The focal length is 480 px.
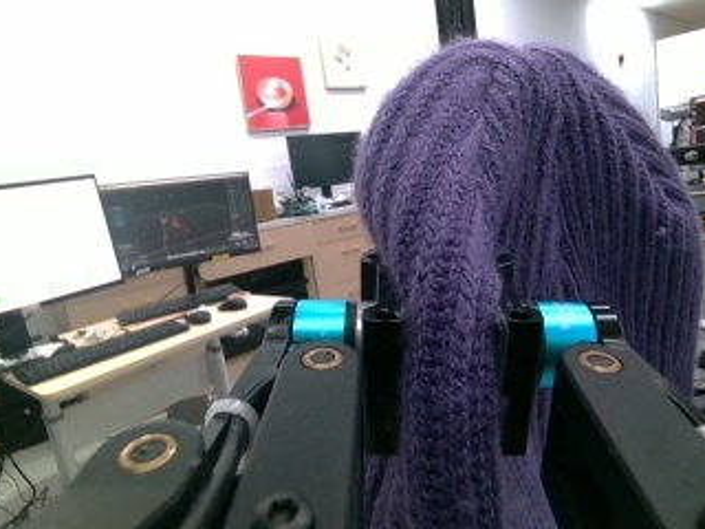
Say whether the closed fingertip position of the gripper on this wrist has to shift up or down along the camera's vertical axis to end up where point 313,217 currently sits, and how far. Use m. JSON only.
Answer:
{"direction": "up", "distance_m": 0.291}

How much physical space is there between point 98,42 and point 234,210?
1594 mm

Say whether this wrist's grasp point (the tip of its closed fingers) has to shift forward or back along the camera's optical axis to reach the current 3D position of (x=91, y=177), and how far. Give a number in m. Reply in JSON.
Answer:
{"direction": "forward", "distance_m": 1.464}

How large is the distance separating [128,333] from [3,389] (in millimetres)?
1244

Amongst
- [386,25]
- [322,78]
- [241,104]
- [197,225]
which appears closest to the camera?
[197,225]

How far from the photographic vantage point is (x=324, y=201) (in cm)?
331.0

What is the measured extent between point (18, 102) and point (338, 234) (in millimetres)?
1793

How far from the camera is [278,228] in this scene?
2.732m

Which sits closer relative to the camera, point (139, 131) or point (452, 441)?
point (452, 441)

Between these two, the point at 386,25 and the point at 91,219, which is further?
the point at 386,25

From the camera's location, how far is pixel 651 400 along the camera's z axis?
0.199 ft

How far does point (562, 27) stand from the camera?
15.344ft

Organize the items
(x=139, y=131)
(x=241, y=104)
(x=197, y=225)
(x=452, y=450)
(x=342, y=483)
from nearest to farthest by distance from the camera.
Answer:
1. (x=342, y=483)
2. (x=452, y=450)
3. (x=197, y=225)
4. (x=139, y=131)
5. (x=241, y=104)

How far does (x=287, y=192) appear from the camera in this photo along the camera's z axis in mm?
3251

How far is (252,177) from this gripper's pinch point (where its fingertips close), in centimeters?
334.6

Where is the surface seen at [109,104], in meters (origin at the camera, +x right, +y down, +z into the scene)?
(-1.365, -0.902, 2.786)

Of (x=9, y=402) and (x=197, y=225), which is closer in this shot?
(x=197, y=225)

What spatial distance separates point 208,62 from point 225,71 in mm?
118

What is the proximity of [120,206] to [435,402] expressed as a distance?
6.056 feet

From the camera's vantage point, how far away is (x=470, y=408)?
75 mm

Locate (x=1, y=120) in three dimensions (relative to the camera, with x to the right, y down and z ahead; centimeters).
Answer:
(-174.7, -72.2, 250.2)

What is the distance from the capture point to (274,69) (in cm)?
338.8

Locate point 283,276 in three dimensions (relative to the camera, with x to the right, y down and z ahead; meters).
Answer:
(-0.403, 0.071, 2.876)

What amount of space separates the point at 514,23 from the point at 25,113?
3.908 meters

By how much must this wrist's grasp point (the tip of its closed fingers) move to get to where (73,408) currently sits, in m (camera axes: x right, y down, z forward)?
(-0.925, 0.465, 1.511)

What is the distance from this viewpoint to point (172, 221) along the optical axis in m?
1.813

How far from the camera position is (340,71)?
3690mm
